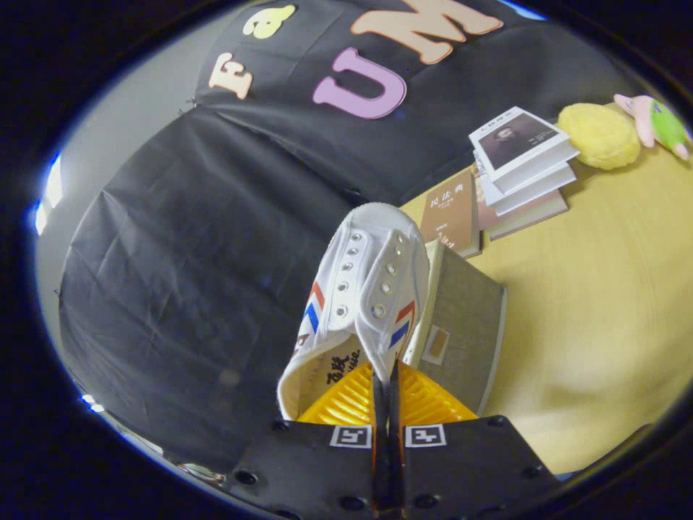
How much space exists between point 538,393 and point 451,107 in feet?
3.020

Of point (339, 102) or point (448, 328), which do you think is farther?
point (339, 102)

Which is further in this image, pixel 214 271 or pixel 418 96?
pixel 214 271

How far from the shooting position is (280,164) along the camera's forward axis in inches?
39.54

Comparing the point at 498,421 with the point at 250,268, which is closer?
the point at 498,421

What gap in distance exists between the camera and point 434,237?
51.7cm

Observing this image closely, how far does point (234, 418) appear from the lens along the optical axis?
624 millimetres

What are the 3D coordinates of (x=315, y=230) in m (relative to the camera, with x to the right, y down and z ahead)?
(-0.142, -0.149, 1.044)

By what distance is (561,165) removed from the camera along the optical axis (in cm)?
22.4

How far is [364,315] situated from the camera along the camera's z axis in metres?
0.113

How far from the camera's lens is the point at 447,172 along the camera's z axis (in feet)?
2.771

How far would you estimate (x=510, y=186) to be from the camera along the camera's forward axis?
0.310 metres

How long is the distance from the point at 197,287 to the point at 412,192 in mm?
1004

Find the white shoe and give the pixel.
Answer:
(359, 288)

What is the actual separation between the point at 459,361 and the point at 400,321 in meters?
0.155

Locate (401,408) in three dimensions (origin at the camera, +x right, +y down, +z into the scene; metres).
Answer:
(0.021, 0.074, 0.081)

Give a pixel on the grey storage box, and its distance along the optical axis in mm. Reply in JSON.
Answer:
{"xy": [462, 332], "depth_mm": 225}

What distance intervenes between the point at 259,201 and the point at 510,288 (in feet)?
3.216

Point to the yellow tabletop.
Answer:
(613, 304)

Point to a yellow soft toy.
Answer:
[600,135]

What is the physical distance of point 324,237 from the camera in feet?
3.433
